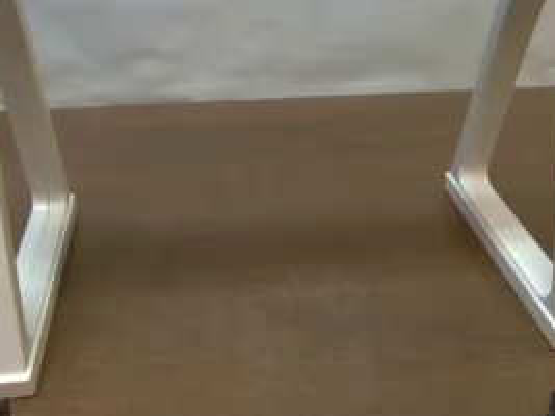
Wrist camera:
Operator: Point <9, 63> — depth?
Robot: 0.361 m
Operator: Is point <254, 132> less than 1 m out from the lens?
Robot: yes
